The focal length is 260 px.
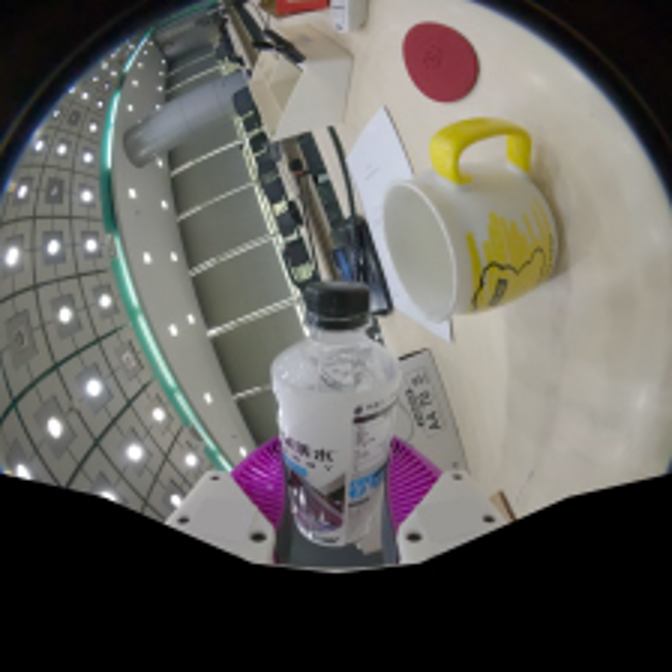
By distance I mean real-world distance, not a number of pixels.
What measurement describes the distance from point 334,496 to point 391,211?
15.5 centimetres

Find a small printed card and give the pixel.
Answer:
(427, 382)

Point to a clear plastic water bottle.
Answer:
(337, 391)

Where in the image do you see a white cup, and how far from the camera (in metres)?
(463,229), 0.093 metres

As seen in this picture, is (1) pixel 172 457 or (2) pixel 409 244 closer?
(2) pixel 409 244

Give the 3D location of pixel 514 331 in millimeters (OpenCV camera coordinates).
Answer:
(145, -3, 180)

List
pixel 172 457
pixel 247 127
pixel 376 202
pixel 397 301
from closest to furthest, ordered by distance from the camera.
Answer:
pixel 376 202 < pixel 397 301 < pixel 172 457 < pixel 247 127

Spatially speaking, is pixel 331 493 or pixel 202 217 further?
pixel 202 217

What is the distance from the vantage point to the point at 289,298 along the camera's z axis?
16.426 ft

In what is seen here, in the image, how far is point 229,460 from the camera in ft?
12.52

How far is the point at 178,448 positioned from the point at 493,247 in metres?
3.59

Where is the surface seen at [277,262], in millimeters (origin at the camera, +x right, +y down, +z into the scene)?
(-1161, -1391, 4846)

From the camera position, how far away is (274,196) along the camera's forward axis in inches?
165.42

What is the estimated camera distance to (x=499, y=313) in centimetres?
19.4

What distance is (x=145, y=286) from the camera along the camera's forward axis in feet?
9.72

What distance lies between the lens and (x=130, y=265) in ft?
8.57

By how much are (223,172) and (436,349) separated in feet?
19.02

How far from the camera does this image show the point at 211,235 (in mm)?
4593

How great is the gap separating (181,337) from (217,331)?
4.000ft

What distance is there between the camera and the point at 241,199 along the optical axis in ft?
14.82
